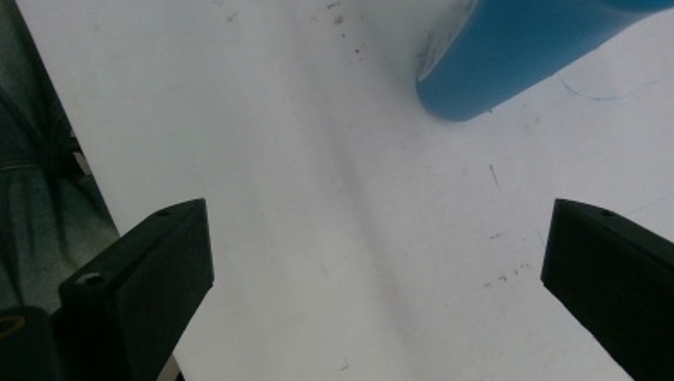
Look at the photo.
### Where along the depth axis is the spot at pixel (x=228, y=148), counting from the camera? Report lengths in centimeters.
24.0 cm.

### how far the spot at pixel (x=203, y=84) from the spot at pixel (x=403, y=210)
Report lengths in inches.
6.0 in.

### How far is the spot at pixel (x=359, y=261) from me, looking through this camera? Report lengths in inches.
9.5 in.

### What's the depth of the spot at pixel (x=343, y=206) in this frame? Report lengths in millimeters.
241 mm.

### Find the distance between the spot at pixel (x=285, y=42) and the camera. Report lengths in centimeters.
23.8 cm.

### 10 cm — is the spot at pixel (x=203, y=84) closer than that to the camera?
No.

